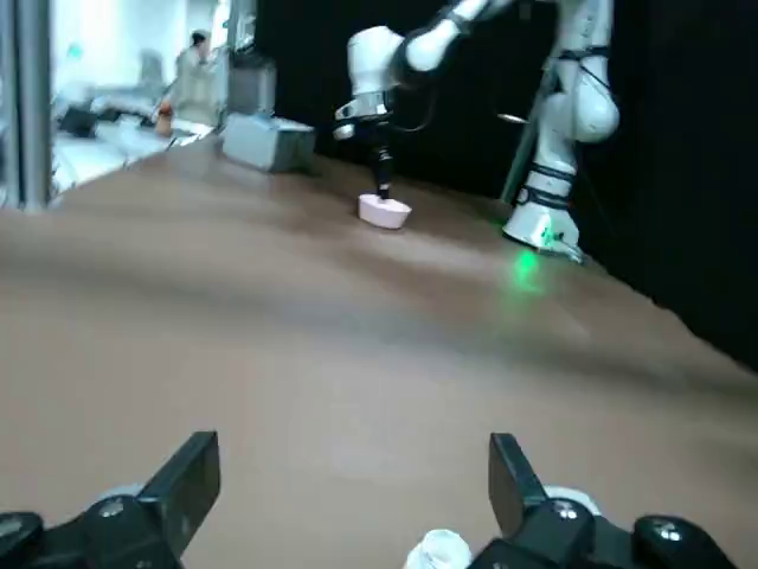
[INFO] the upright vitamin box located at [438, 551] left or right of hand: right
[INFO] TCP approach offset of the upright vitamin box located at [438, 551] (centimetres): 6.8
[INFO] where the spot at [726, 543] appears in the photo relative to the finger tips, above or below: below
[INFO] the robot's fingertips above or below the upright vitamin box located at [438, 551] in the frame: above
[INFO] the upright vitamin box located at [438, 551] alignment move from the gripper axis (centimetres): right: 3.7, down: 9.2
